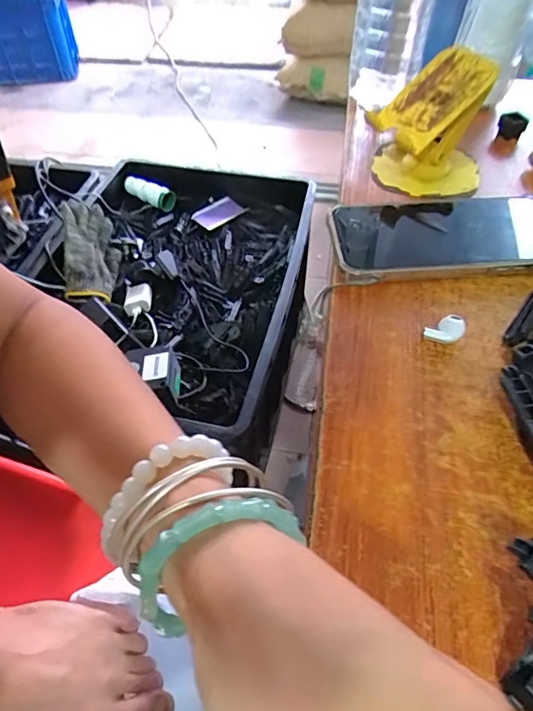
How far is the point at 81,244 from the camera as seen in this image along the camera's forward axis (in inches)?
31.22

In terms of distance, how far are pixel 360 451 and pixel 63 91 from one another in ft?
7.575

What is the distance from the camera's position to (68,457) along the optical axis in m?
0.209

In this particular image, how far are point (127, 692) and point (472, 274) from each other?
38.8 centimetres

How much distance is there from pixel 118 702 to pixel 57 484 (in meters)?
0.180

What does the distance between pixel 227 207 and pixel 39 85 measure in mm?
1562

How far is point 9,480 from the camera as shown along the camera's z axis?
1.461 ft

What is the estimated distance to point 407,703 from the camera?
10.4cm

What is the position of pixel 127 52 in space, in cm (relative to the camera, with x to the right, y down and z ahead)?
(-68.3, -148.4, 240.2)

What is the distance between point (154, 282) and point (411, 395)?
2.054 feet

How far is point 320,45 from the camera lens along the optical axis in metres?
1.816

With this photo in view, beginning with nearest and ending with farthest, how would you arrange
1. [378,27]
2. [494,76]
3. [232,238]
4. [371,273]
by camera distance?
1. [371,273]
2. [494,76]
3. [378,27]
4. [232,238]

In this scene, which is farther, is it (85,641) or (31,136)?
(31,136)

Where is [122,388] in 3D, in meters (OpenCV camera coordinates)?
(-0.064, 0.015, 0.216)

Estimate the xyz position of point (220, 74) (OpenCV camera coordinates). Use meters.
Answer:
(-0.189, -1.156, 2.012)

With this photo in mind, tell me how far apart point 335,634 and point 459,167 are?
1.398 feet

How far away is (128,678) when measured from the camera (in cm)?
36.0

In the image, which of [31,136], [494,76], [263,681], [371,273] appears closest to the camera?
[263,681]

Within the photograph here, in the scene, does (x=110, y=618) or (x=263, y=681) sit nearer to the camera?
(x=263, y=681)

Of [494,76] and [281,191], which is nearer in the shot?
[494,76]

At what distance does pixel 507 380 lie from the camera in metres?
0.272

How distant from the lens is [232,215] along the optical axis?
0.964 meters

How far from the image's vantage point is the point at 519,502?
241 mm
